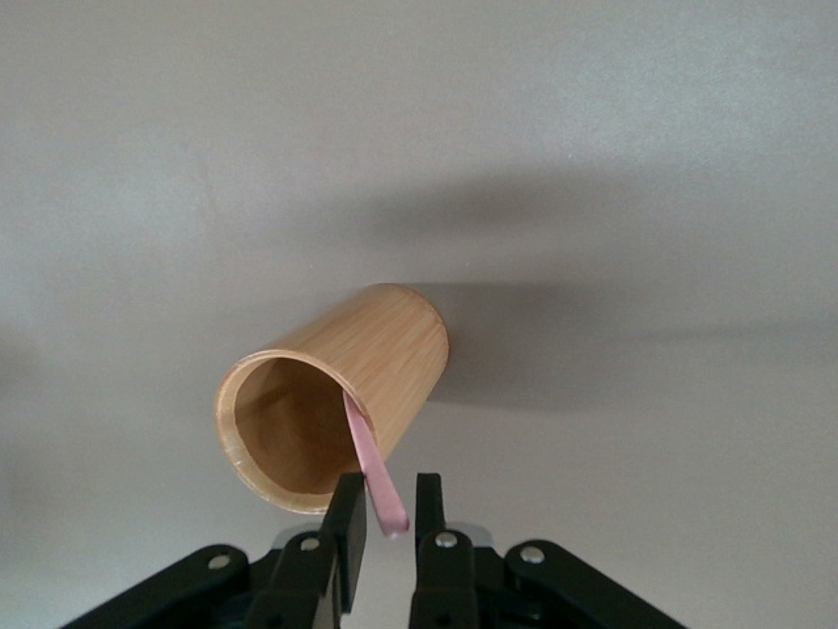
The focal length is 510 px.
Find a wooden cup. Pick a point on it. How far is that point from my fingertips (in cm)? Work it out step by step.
Where the fingertips would meet: at (388, 501), depth ≈ 16.4 cm
Wooden cup: at (380, 346), depth ≈ 24.7 cm
Forward = object depth − fingertip depth = 24.7 − 16.4 = 8.3 cm
Right of the fingertips ≈ -1.0 cm
Down from the fingertips ≈ -4.5 cm
Total distance = √(forward² + right² + down²) = √(8.3² + (-1.0)² + (-4.5)²) = 9.5 cm
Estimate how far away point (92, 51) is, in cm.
34.4
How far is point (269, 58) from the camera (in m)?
0.310
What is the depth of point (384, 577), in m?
0.409
